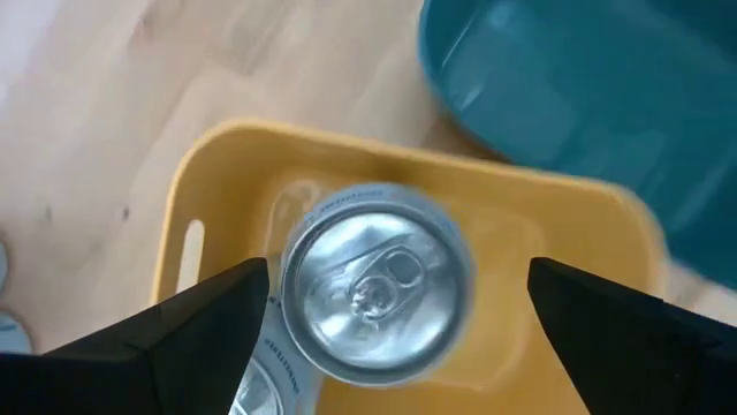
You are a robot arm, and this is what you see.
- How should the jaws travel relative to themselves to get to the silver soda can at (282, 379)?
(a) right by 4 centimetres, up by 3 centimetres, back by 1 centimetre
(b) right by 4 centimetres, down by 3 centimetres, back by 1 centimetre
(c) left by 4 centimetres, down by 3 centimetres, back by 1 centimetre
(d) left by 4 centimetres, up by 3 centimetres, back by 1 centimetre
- c
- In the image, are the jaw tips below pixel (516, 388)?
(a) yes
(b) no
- b
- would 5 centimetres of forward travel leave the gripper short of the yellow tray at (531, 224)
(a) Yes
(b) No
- a
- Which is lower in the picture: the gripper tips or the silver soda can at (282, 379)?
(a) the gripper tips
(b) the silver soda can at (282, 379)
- b
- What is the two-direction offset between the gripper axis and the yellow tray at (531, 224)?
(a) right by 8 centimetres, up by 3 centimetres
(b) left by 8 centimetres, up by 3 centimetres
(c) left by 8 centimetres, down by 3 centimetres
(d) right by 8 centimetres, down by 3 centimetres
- d
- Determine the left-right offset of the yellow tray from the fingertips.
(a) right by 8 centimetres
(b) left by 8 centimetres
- a
